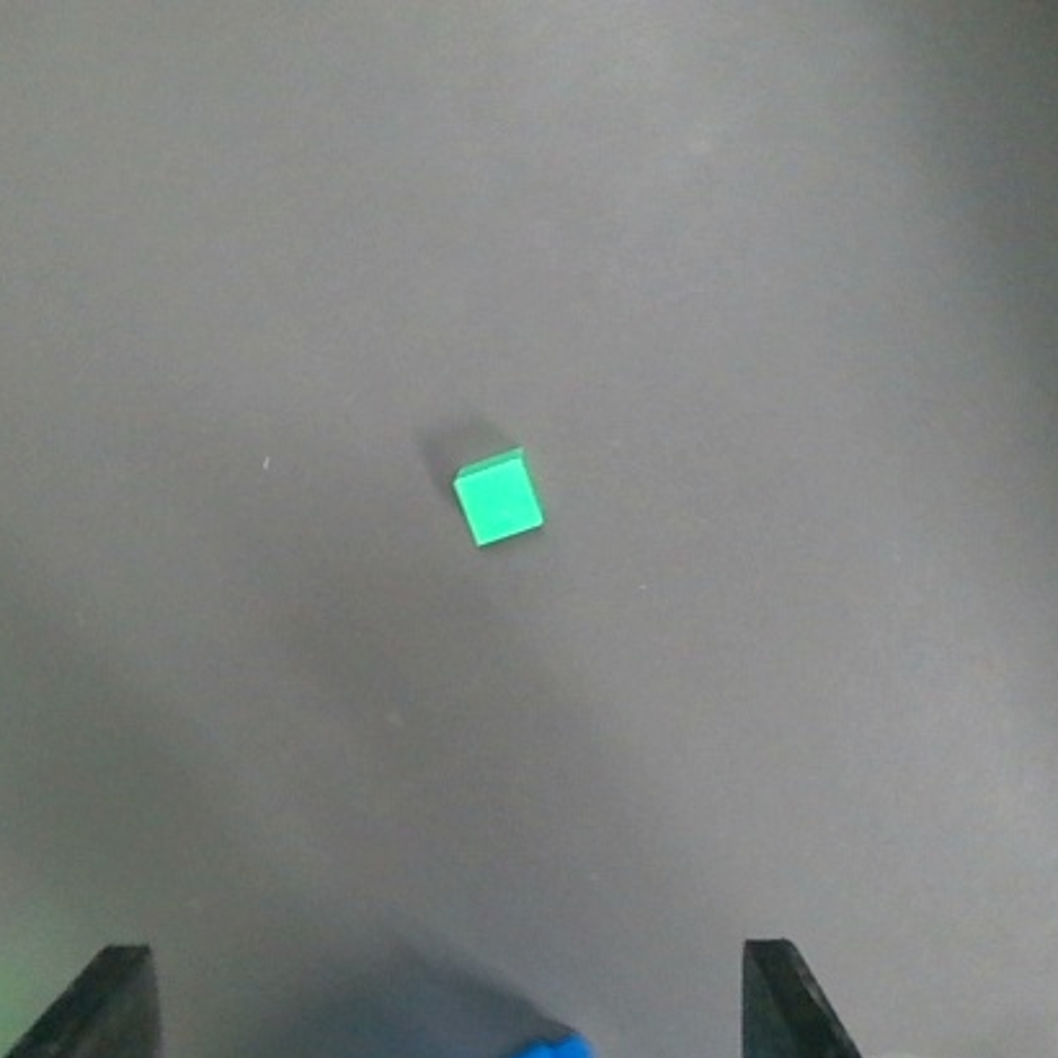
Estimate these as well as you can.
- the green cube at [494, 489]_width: 4 cm.
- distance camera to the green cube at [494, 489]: 52 cm.
